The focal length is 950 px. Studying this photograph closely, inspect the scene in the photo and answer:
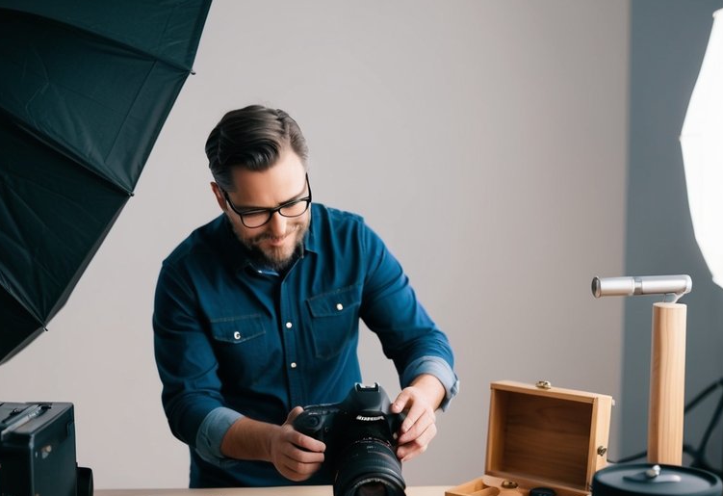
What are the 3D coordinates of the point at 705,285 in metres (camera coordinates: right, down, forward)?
(1.37, 0.15, 3.86)

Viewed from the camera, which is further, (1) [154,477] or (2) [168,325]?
(1) [154,477]

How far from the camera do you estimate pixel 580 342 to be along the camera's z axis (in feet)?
12.2

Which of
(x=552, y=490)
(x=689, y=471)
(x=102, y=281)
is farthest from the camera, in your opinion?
(x=102, y=281)

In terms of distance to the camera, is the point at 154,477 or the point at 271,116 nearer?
the point at 271,116

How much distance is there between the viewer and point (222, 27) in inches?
137

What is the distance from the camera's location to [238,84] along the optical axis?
349cm

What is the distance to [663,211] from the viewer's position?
12.7 feet

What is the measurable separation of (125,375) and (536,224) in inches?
65.2

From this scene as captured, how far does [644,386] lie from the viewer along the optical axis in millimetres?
3898

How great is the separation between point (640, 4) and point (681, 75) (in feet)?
1.05

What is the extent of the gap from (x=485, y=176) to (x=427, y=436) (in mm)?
2224

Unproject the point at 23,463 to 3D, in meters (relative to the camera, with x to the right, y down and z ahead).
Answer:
(-0.46, 0.30, 1.27)

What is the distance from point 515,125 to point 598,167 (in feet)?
1.19

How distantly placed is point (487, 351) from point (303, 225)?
1.97 meters

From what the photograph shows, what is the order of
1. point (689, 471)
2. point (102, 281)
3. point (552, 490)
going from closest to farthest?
point (689, 471)
point (552, 490)
point (102, 281)

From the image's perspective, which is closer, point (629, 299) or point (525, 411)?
point (525, 411)

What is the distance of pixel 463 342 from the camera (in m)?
3.65

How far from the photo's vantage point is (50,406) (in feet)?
4.77

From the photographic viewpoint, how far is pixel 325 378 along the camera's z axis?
194cm

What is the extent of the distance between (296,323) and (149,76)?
63 centimetres

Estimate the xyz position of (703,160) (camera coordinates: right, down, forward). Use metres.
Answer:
(0.74, -0.19, 2.12)

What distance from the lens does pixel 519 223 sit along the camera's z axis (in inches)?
144
